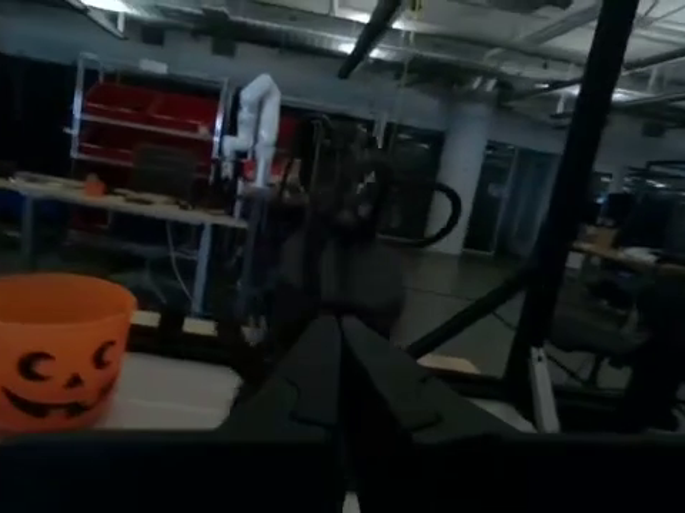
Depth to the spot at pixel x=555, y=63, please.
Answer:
About 201.9 inches
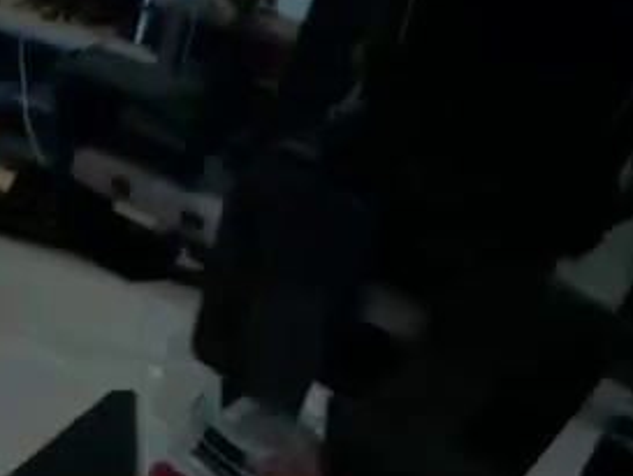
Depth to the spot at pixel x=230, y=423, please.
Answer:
About 4.2 inches
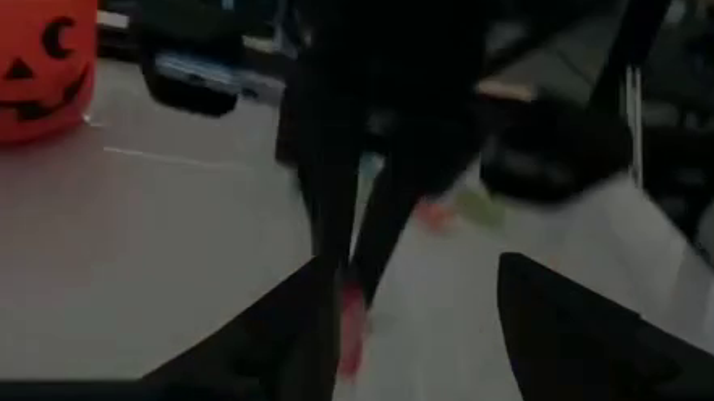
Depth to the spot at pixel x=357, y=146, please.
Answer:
About 7.2 inches
